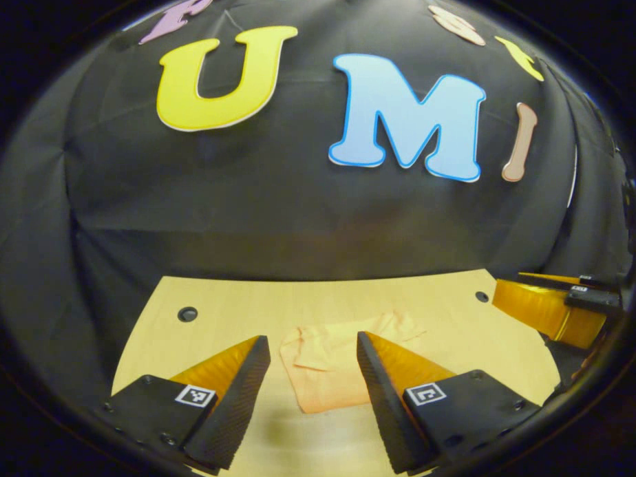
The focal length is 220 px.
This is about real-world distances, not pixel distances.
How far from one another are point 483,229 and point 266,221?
692 millimetres

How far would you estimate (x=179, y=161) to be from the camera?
442 mm

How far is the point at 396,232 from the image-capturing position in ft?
1.89

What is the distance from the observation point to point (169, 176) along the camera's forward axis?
45.6 centimetres

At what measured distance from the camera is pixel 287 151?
0.46 meters

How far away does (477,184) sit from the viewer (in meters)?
0.50

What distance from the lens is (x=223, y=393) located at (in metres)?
0.07

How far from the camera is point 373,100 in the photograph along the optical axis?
15.65 inches

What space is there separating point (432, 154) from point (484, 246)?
452mm

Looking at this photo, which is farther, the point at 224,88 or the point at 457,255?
the point at 457,255

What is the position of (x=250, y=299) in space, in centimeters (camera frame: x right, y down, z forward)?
(-18.8, 19.1, 57.0)

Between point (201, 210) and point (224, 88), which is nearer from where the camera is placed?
point (224, 88)

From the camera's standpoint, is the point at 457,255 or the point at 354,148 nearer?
the point at 354,148

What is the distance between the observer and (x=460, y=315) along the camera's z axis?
0.52 m

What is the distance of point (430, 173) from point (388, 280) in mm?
389

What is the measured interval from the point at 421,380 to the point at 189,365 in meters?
0.49

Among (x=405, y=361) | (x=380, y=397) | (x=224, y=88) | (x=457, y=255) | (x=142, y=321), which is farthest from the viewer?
(x=457, y=255)

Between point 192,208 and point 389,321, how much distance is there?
616 mm

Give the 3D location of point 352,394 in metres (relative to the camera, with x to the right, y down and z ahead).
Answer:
(0.069, 0.347, 0.326)

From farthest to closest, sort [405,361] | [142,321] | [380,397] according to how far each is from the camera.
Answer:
[142,321] → [405,361] → [380,397]

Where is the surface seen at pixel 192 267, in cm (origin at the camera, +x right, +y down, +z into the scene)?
(-38.9, 10.2, 59.8)

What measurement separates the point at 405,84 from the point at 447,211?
40.6 centimetres

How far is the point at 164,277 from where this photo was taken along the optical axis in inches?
23.28
